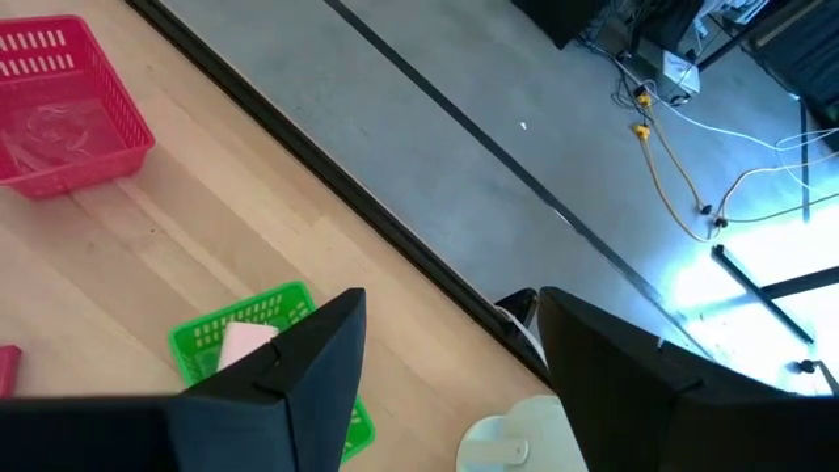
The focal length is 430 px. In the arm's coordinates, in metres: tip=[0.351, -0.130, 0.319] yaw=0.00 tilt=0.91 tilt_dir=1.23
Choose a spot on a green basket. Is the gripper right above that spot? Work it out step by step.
Green basket: at (278, 307)
Going straight down, the gripper lands at: (281, 410)
Gap right in the image ≈ -0.020 m
Gap up in the image ≈ 0.082 m
Image right, in the arm's axes = (cos(yaw), sin(yaw)) = (cos(0.00), sin(0.00)) = (1.000, 0.000)
Image up, in the arm's axes = (-sin(yaw), cos(yaw)) = (0.000, 1.000)
Move = gap right · image right + gap up · image up = -0.020 · (1.000, 0.000) + 0.082 · (0.000, 1.000) = (-0.020, 0.082) m
Target = tip + move = (0.351, -0.130) + (-0.020, 0.082) = (0.331, -0.048) m
Length of the move = √((-0.020)² + 0.082²) = 0.084 m
Lined up (within 0.02 m)? 0.084 ≥ 0.02, so no
